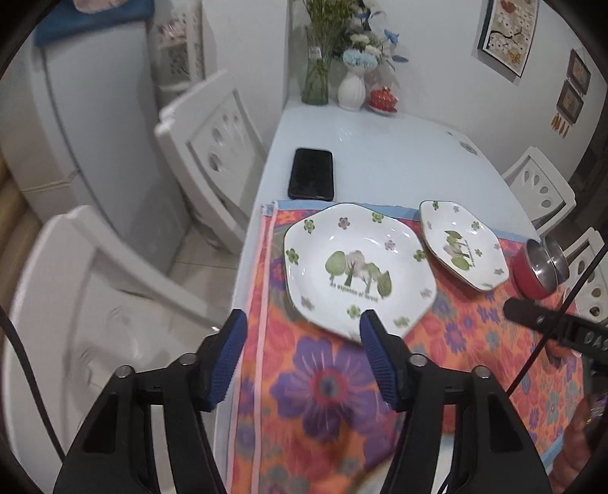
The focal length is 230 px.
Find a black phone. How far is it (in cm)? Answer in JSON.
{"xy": [311, 181], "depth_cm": 39.9}
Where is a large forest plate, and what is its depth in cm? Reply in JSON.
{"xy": [351, 259], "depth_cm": 30.0}
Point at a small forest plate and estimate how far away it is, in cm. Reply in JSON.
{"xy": [456, 237], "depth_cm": 34.9}
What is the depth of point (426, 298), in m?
0.245
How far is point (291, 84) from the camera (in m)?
0.670
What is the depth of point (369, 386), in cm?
21.3
